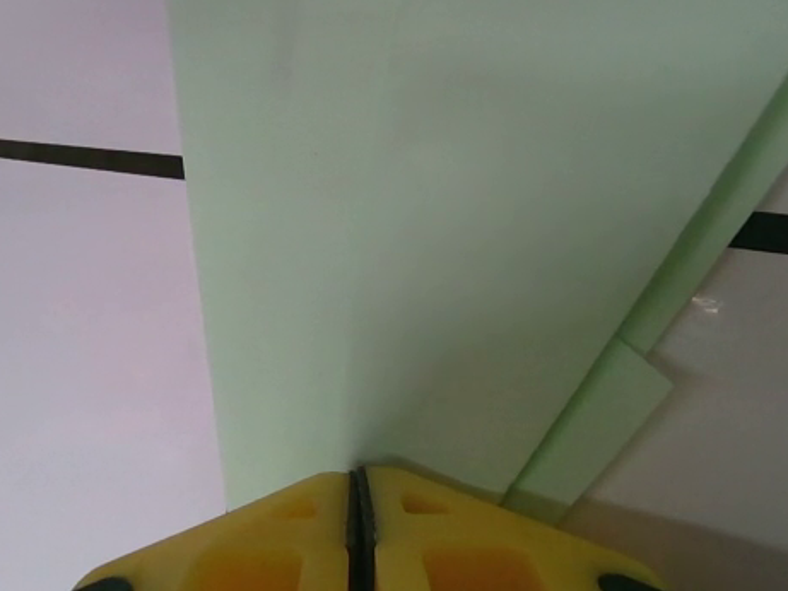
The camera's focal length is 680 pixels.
fingertips to the thin pale mint-green paper sheet at [474, 69], full move in tool frame pls
(Unit: mm)
Answer:
13 mm right, 56 mm up and 18 mm forward
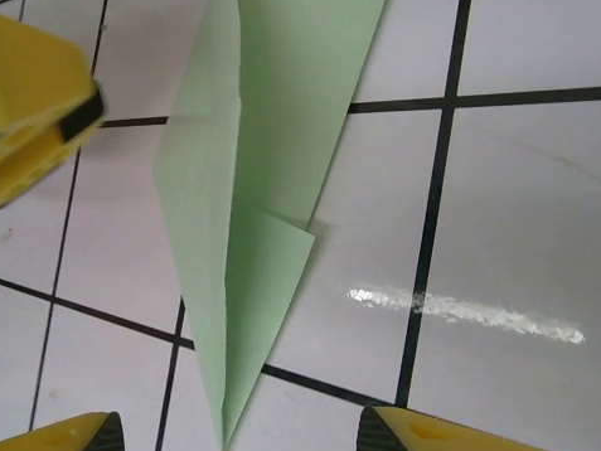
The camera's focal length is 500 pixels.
fingertips to the thin pale mint-green paper sheet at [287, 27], full move in tool frame pls
(Unit: mm)
Answer:
21 mm right, 64 mm up and 154 mm forward
